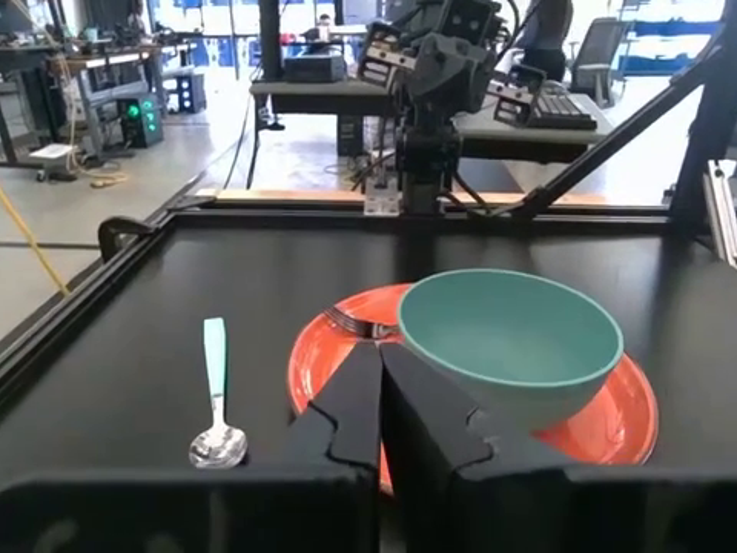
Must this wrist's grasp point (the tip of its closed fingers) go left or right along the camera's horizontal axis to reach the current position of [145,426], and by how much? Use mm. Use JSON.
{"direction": "left", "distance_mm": 169}

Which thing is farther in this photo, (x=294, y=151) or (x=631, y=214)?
(x=294, y=151)

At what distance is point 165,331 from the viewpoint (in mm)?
466

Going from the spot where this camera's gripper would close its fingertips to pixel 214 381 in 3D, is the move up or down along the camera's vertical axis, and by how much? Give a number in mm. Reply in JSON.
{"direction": "down", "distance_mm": 64}

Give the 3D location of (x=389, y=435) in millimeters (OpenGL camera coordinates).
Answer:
(4, -28, -89)

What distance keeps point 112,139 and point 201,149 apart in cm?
73.1

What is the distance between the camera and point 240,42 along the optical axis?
453.5 cm

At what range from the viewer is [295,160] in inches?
132.04

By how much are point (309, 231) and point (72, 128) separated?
3634 mm

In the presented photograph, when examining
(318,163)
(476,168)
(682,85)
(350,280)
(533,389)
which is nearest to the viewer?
(533,389)

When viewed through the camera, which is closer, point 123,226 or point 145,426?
point 145,426

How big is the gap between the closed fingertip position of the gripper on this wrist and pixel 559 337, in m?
0.30

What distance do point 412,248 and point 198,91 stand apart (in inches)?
189.42

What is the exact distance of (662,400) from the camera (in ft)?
1.30

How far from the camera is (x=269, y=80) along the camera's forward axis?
1.12 m

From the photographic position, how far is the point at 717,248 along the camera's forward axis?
631 mm

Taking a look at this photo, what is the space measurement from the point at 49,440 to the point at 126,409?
0.179ft

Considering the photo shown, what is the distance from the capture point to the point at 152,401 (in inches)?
14.98

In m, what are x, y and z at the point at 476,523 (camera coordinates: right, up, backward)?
(0.011, -0.026, -0.054)

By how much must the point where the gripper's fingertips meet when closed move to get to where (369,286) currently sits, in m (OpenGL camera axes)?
(-0.003, 0.009, -0.439)

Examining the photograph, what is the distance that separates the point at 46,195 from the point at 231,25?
7.688 ft

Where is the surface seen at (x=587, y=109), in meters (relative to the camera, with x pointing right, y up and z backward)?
(0.464, 0.356, -1.092)

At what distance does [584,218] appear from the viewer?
2.313 ft

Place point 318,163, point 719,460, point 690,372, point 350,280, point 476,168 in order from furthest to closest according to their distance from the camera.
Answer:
point 318,163
point 476,168
point 350,280
point 690,372
point 719,460

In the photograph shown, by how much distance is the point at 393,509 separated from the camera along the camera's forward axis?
0.989 ft

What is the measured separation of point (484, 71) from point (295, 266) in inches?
11.50

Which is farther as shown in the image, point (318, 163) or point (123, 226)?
point (318, 163)
